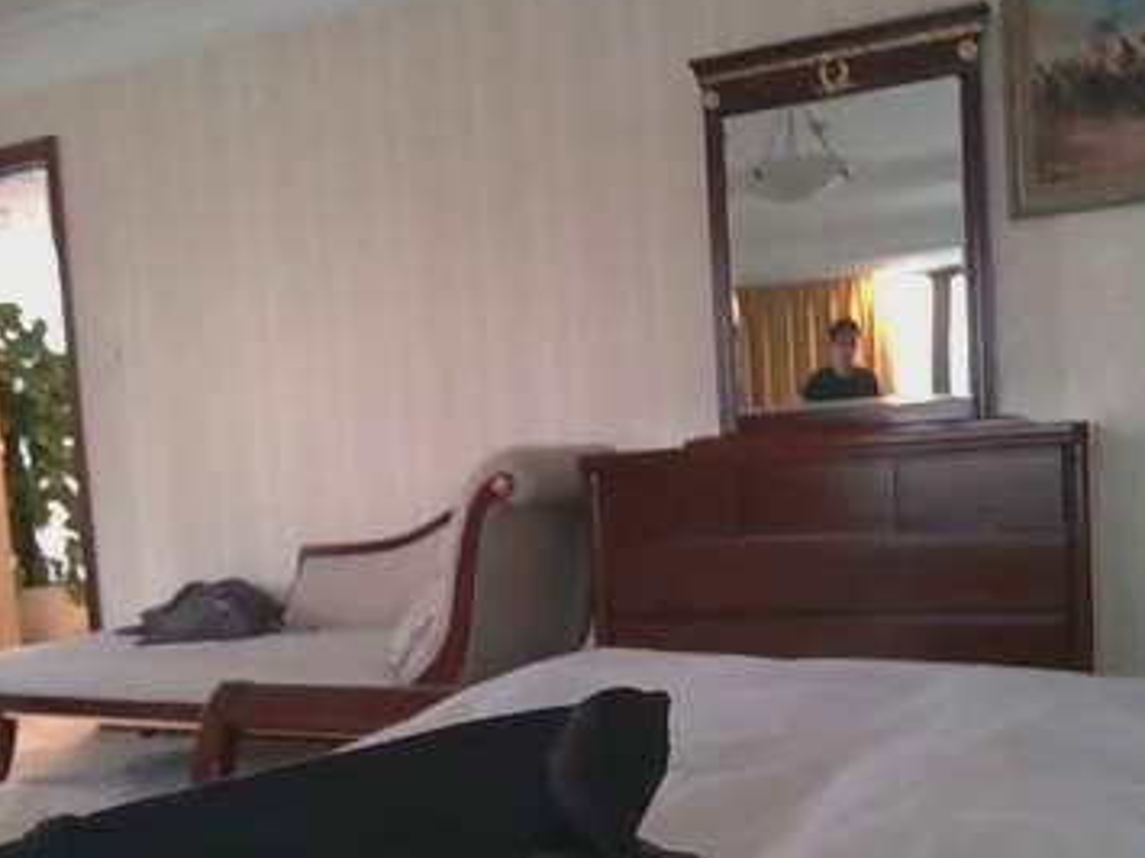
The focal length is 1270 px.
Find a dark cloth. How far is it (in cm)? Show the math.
Position in the image: (217, 608)
Edges: (139, 618), (280, 604)
Size in pixels = sqrt((280 - 139)^2 + (618 - 604)^2) = 142 px
Actual size ≈ 45.7 cm
Distance = focal length * actual size / size in pixels = 1270 * 45.7 / 142 = 408.7 cm
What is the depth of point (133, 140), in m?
4.220
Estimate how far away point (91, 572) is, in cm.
451.5
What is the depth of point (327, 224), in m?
3.925
